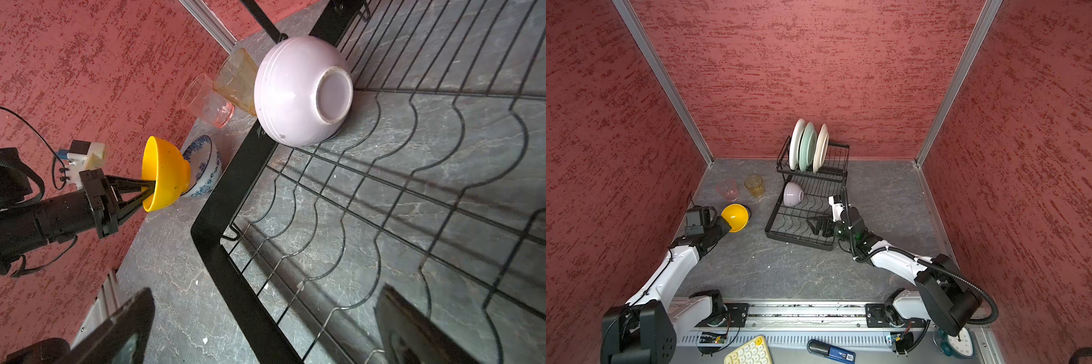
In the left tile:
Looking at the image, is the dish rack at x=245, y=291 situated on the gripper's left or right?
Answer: left
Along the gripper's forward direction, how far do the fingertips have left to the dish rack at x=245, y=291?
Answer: 0.105 meters
